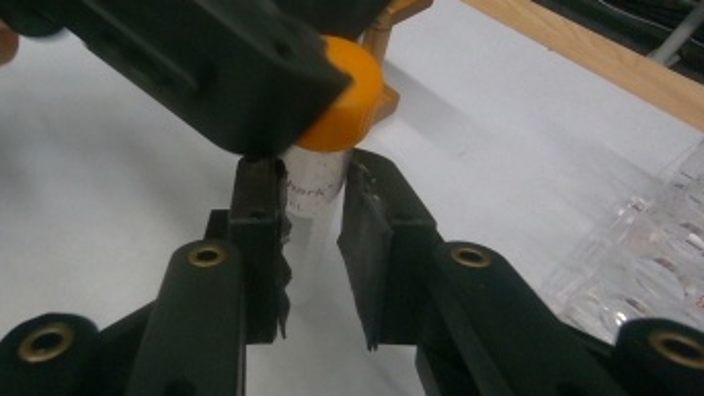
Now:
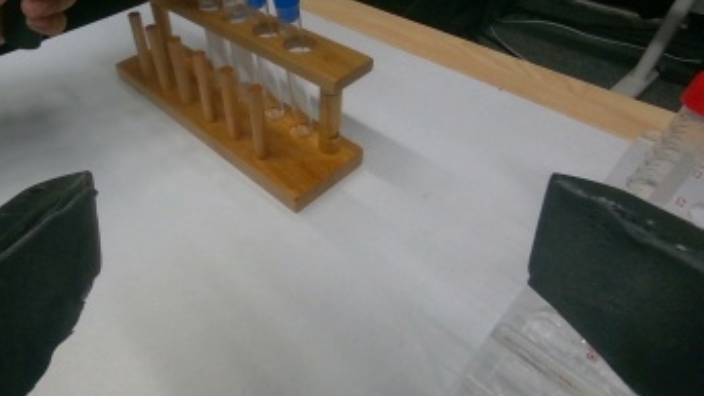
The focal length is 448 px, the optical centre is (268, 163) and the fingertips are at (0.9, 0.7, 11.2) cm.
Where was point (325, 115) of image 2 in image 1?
[370, 51]
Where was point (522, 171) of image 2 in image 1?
[568, 141]
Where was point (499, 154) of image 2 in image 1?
[545, 120]
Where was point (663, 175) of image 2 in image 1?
out of view
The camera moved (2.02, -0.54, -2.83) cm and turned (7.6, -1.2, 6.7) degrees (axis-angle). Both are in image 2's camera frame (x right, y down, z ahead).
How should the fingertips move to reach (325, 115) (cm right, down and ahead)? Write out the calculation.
Same point in image 1: (370, 51)
Lens distortion: small
Without the rotation = (370, 51) rotated by (-7.6, 1.2, -6.7) degrees = (367, 101)
Shift in x = 367 - 325 = 42 px
Pixels from centre = 367 - 268 = 99 px
Depth = (focal length · move right - pixels from centre · move ahead) / shift = (448 · 2.02 - 99 · (-2.83)) / 42 = (904.96 - (-280.17)) / 42 = 1185.13 / 42 = 28.2 cm
Right of the camera = (x - centre x) · depth / focal length = (325 - 268) · 28.2 / 448 = 3.6 cm
Down from the camera = (y - centre y) · depth / focal length = (115 - 163) · 28.2 / 448 = -3.0 cm
Offset = (right, down, depth) - fingertips = (3.6, -3.0, 28.2) - (0.9, 0.7, 11.2) = (2.7, -3.7, 17.0) cm
Would closing now pinch that exact spot? no
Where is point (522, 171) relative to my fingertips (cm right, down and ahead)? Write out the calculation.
Same point in image 1: (568, 141)
Lens distortion: small
Without the rotation = (568, 141) rotated by (-7.6, 1.2, -6.7) degrees = (580, 165)
Shift in x = 580 - 522 = 58 px
Pixels from centre = 580 - 268 = 312 px
Depth = (focal length · move right - pixels from centre · move ahead) / shift = (448 · 2.02 - 312 · (-2.83)) / 58 = (904.96 - (-882.96)) / 58 = 1787.92 / 58 = 30.8 cm
Right of the camera ≈ 17.6 cm
Down from the camera ≈ 0.5 cm
Offset = (right, down, depth) - fingertips = (17.6, 0.5, 30.8) - (0.9, 0.7, 11.2) = (16.7, -0.2, 19.6) cm
Would closing now pinch that exact spot? no
